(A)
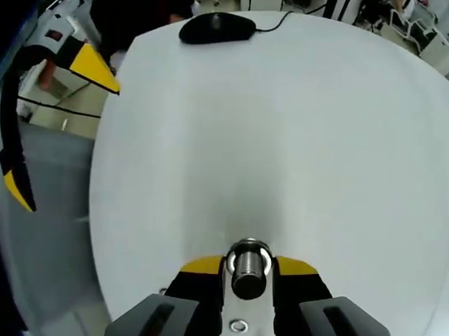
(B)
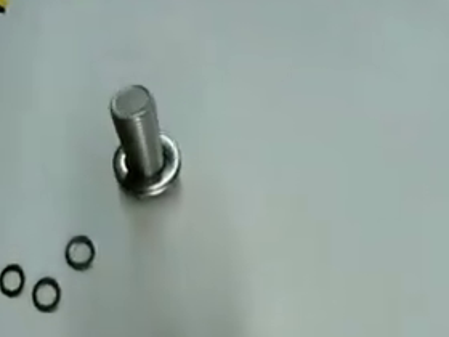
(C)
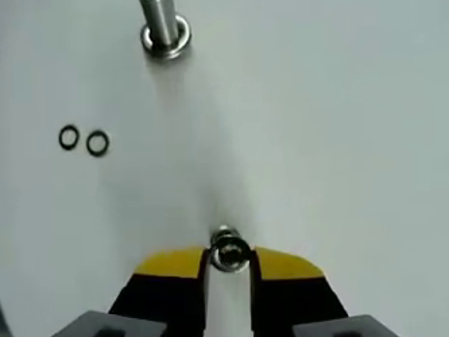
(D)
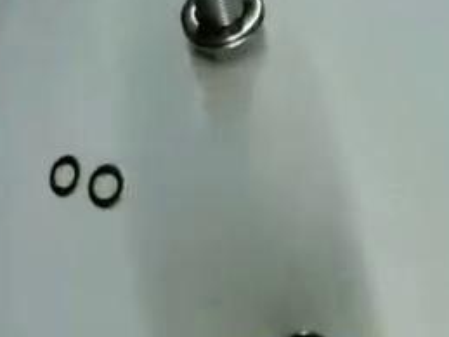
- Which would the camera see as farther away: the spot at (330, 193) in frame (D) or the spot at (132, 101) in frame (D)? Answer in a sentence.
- The spot at (132, 101) in frame (D), it's more distant.
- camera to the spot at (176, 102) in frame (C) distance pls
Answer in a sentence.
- Its depth is about 19.0 centimetres.
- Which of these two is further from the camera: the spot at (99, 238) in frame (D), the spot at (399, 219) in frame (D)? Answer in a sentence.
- My answer is the spot at (99, 238) in frame (D).
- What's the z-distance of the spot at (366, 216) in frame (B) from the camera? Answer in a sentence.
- The depth is 19.4 centimetres.
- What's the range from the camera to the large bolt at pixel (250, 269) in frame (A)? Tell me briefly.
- 8.4 centimetres.
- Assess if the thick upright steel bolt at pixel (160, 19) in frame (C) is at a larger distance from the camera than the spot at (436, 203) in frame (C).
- no
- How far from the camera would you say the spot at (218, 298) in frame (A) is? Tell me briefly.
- About 6.4 centimetres.
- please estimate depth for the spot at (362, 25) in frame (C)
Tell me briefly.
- Approximately 20.4 centimetres.
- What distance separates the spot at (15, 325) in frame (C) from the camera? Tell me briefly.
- 16.4 centimetres from the camera.
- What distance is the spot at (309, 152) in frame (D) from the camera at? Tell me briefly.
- About 14.2 centimetres.
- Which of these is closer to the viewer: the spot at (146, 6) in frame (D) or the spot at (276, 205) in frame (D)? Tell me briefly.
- Looks like the spot at (276, 205) in frame (D).
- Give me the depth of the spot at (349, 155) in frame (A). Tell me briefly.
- Roughly 14.5 centimetres.
